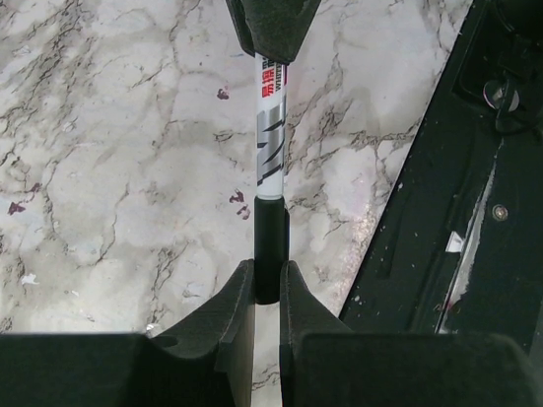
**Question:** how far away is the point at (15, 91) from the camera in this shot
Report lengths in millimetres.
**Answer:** 267 millimetres

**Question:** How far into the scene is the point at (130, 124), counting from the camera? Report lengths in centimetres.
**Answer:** 26.8 centimetres

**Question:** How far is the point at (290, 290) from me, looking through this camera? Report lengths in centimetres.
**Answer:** 10.9 centimetres

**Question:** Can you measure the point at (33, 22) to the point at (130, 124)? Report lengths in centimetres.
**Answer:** 10.8 centimetres

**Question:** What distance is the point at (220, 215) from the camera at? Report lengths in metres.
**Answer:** 0.253 metres

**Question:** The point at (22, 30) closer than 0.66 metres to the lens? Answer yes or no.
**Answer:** yes

